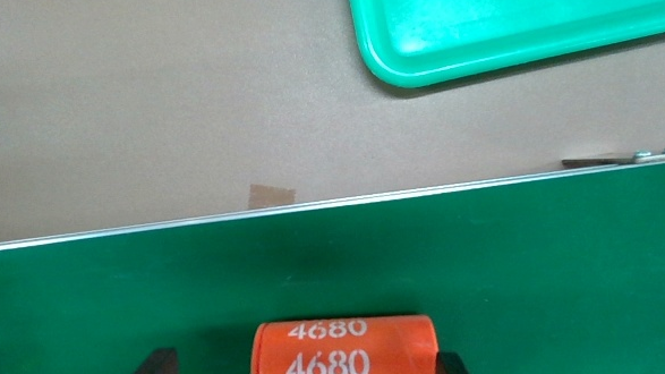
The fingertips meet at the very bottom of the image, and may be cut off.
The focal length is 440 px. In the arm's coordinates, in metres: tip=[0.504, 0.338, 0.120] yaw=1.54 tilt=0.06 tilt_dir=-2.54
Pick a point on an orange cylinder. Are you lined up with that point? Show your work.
Orange cylinder: at (327, 371)
Going straight down, the gripper lands at: (315, 339)
Offset right in the image ≈ 0.005 m
Offset up in the image ≈ -0.010 m
Image right, in the arm's axes = (cos(yaw), sin(yaw)) = (cos(1.54), sin(1.54)) = (0.031, 1.000)
Image up, in the arm's axes = (-sin(yaw), cos(yaw)) = (-1.000, 0.031)
Move = offset right · image right + offset up · image up = 0.005 · (0.031, 1.000) + (-0.010) · (-1.000, 0.031) = (0.010, 0.005) m
Target = tip + move = (0.504, 0.338) + (0.010, 0.005) = (0.514, 0.343) m
Length of the move = √(0.010² + 0.005²) = 0.011 m
Lined up (within 0.02 m)? 0.011 < 0.02, so yes
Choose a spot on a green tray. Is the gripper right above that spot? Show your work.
Green tray: at (451, 3)
Going straight down, the gripper lands at: (315, 339)
Offset right in the image ≈ 0.079 m
Offset up in the image ≈ 0.174 m
Image right, in the arm's axes = (cos(yaw), sin(yaw)) = (cos(1.54), sin(1.54)) = (0.031, 1.000)
Image up, in the arm's axes = (-sin(yaw), cos(yaw)) = (-1.000, 0.031)
Move = offset right · image right + offset up · image up = 0.079 · (0.031, 1.000) + 0.174 · (-1.000, 0.031) = (-0.172, 0.084) m
Target = tip + move = (0.504, 0.338) + (-0.172, 0.084) = (0.332, 0.422) m
Length of the move = √((-0.172)² + 0.084²) = 0.191 m
Lined up (within 0.02 m)? 0.191 ≥ 0.02, so no
